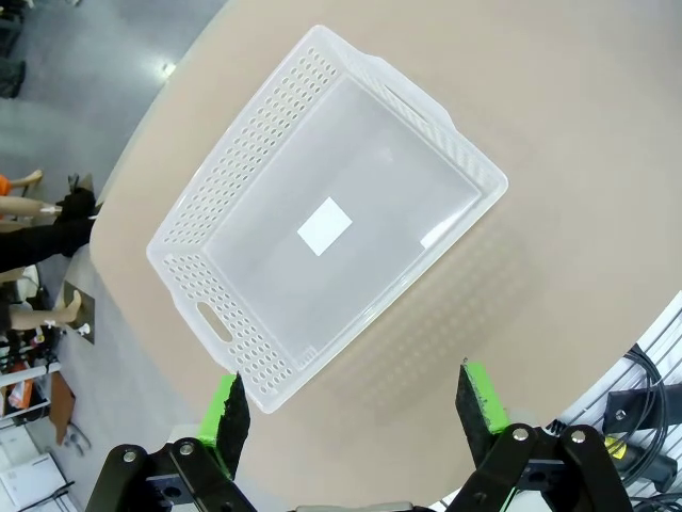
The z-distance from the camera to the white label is 38 centimeters.
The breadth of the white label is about 5 centimeters.
